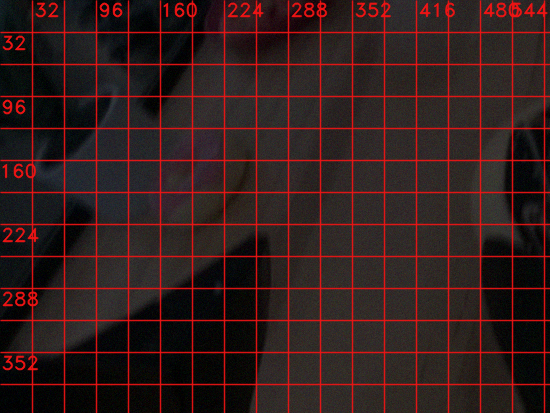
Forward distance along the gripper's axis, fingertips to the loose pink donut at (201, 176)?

approximately 23.1 cm

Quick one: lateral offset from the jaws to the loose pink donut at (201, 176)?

left: 10.3 cm

